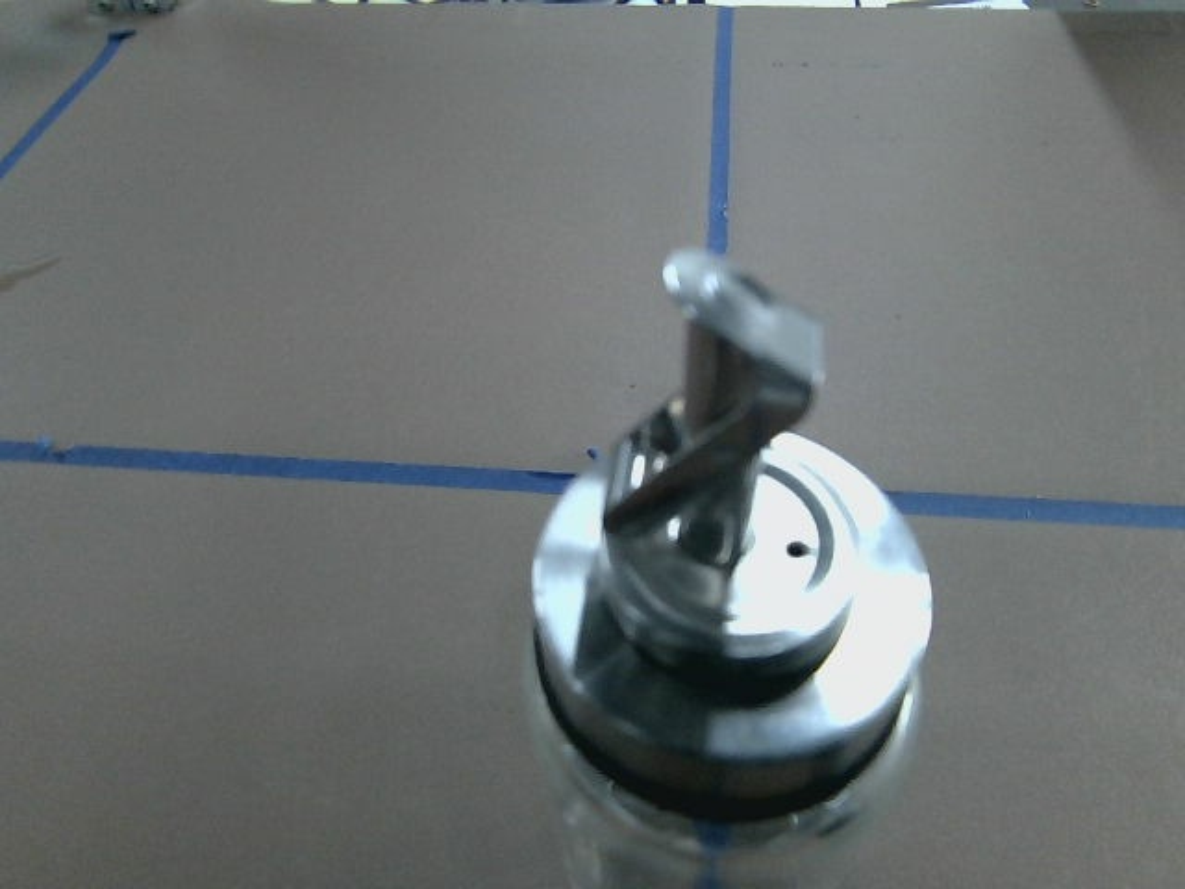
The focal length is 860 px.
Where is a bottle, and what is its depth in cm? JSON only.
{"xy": [730, 584], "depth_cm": 11.5}
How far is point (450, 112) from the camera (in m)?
0.497
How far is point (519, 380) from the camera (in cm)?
36.0
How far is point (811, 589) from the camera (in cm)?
11.5
